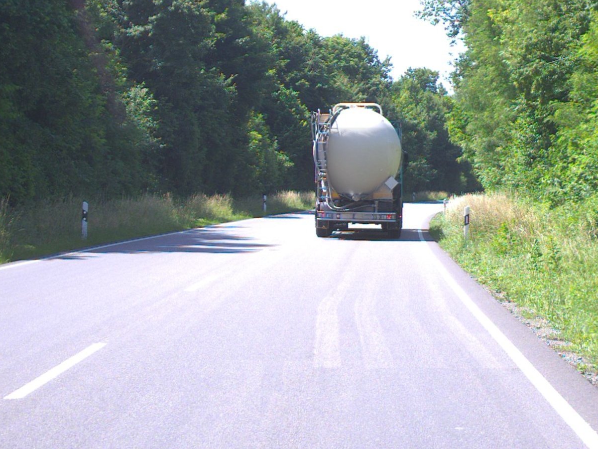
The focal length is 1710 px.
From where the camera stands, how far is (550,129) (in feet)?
210

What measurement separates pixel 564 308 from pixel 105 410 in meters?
10.5

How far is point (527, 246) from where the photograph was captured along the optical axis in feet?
111

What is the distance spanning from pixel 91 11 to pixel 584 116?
15.7 m

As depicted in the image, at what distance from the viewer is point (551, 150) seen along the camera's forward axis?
2492 inches

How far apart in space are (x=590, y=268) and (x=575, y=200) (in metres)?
26.2

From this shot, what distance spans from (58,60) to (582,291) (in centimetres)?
3141

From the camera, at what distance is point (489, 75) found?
76943 mm

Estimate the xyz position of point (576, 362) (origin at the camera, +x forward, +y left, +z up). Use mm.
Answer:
(15369, -2509, -1237)

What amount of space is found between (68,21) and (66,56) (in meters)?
2.52

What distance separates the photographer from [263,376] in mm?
13566

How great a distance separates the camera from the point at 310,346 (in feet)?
53.0

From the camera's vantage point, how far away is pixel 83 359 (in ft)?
48.3

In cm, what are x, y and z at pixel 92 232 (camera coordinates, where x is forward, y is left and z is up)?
(4284, 516, -20)

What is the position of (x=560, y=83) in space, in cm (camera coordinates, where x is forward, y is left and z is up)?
(5200, -802, 429)

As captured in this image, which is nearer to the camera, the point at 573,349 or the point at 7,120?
the point at 573,349

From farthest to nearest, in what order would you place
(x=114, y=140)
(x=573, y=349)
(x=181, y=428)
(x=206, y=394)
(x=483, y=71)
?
(x=483, y=71) → (x=114, y=140) → (x=573, y=349) → (x=206, y=394) → (x=181, y=428)

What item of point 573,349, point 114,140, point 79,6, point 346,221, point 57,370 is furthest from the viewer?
point 114,140

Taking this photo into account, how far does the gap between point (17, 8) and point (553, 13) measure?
2320 cm

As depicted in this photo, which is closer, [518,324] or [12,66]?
[518,324]

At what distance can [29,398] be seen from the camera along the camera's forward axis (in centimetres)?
1214

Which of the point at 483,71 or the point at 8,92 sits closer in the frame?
the point at 8,92

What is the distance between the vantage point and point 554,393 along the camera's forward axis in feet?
41.1
